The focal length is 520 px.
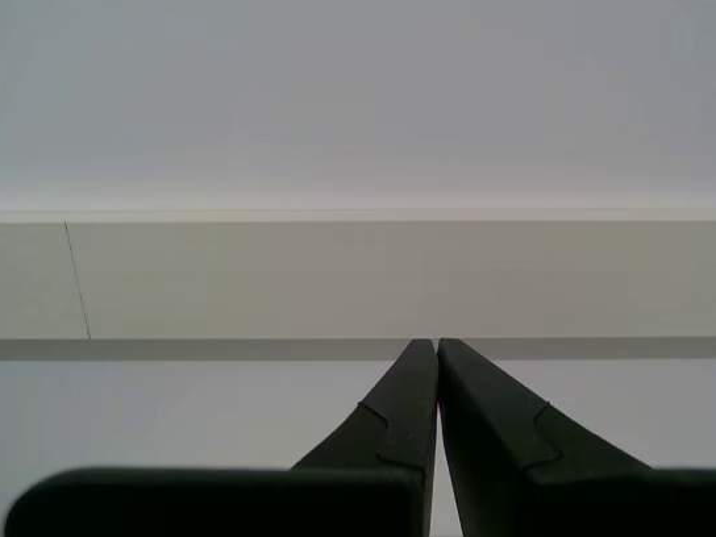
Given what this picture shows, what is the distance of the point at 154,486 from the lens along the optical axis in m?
0.034

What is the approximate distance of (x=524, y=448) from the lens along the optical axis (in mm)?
60

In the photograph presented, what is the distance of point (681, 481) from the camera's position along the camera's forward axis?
3.3cm

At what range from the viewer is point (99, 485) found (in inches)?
1.34

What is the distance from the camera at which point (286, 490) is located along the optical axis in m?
0.033

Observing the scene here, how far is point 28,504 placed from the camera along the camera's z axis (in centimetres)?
3.5

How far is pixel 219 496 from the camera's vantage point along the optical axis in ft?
0.110

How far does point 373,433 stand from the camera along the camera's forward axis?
0.063m

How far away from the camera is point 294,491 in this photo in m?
0.033
